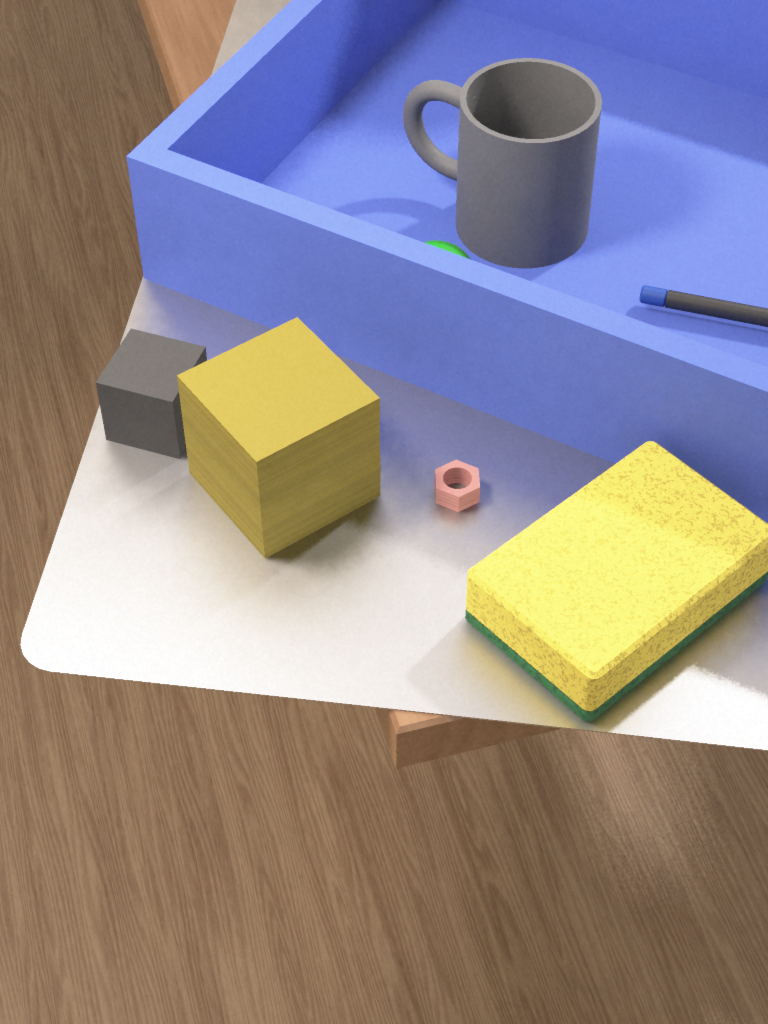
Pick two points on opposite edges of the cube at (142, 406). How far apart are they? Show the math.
Real size ≈ 5.1 cm
Endpoints: (133, 446), (160, 336)
Size in pixels = √((160 − 133)² + (446 − 336)²) = 113 px
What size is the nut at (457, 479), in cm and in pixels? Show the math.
Real size ≈ 2.4 cm
Endpoints: (457, 460), (457, 511)
Size in pixels = 511 − 460 = 51 px
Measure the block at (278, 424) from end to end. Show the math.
Real size ≈ 8.6 cm
Endpoints: (236, 347), (331, 521)
Size in pixels = √((331 − 236)² + (521 − 347)²) = 198 px
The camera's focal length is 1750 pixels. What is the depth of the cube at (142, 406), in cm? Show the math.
Distance from the camera = focal length × real size ÷ size in pixels = 1750 × 5.1 ÷ 113 = 79.0 cm
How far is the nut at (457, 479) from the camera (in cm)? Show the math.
Distance from the camera = focal length × real size ÷ size in pixels = 1750 × 2.4 ÷ 51 = 82.4 cm
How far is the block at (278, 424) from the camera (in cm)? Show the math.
Distance from the camera = focal length × real size ÷ size in pixels = 1750 × 8.6 ÷ 198 = 76.0 cm
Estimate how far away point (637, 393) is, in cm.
74.9
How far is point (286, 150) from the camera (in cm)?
92.6
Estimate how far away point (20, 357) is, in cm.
185.7
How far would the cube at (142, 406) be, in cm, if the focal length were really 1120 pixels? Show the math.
Distance from the camera = focal length × real size ÷ size in pixels = 1120 × 5.1 ÷ 113 = 50.5 cm
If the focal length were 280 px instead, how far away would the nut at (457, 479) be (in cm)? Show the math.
Distance from the camera = focal length × real size ÷ size in pixels = 280 × 2.4 ÷ 51 = 13.2 cm
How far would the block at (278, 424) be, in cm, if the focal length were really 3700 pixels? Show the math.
Distance from the camera = focal length × real size ÷ size in pixels = 3700 × 8.6 ÷ 198 = 160.7 cm
